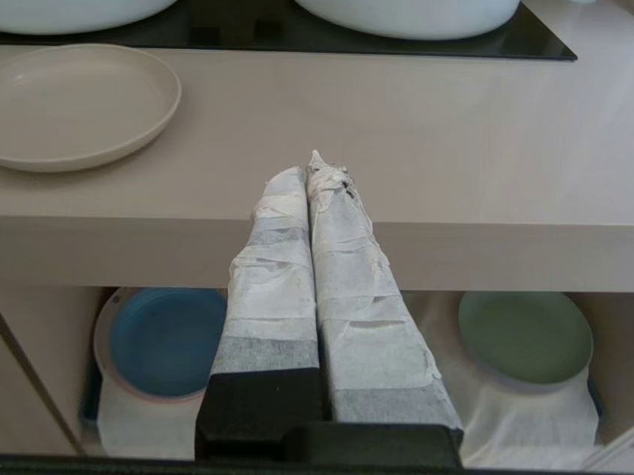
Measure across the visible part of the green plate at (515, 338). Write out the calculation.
Actual span ≈ 17.9 cm
Edges: (464, 338), (592, 338)
Span in the image = 592 - 464 = 128 px
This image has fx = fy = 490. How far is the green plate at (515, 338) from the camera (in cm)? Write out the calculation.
Depth = focal length · actual span / span in the image = 490 · 17.9 / 128 = 68.5 cm
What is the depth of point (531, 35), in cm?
58.0
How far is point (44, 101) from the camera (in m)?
0.454
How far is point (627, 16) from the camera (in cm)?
64.3
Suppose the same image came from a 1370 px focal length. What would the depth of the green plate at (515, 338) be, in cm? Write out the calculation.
Depth = focal length · actual span / span in the image = 1370 · 17.9 / 128 = 191.6 cm
